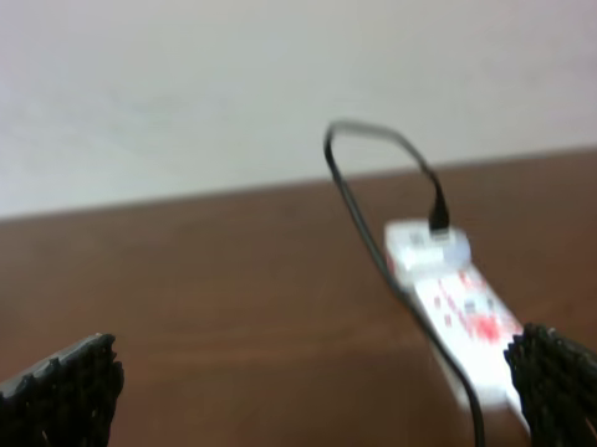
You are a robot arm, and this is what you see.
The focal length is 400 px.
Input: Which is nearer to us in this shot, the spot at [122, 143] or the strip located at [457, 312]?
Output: the strip located at [457, 312]
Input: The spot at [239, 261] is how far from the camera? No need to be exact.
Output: 454 millimeters
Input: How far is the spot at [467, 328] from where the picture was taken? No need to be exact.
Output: 293 millimeters
